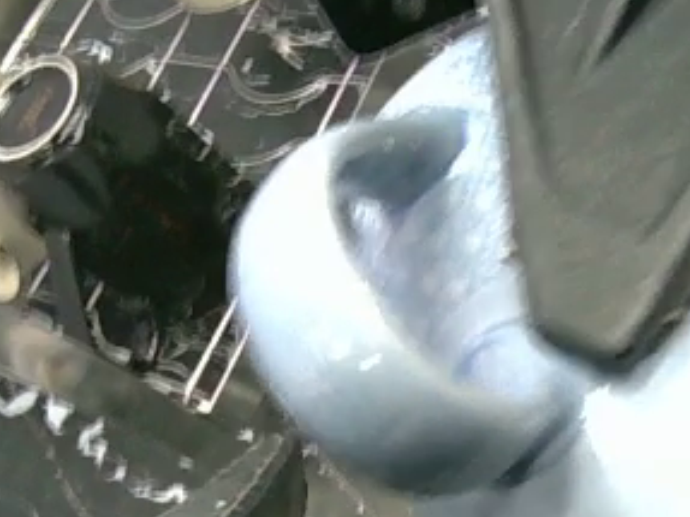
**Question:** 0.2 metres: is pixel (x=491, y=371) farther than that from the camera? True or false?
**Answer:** False

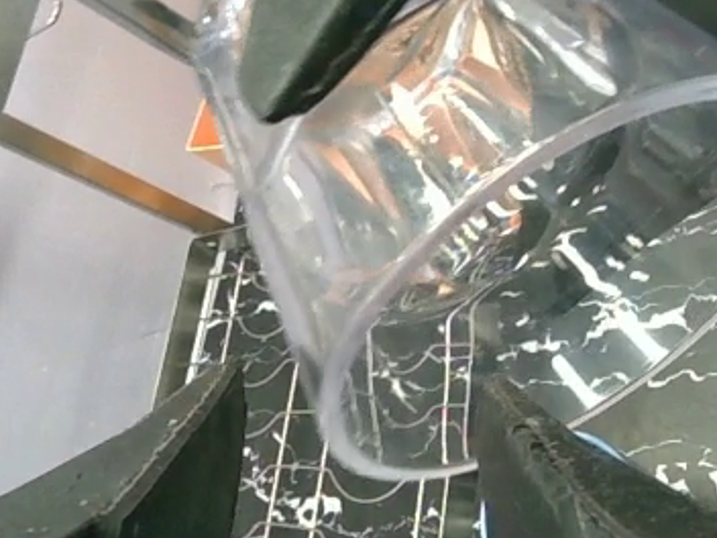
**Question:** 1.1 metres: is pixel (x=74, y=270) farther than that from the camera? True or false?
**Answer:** False

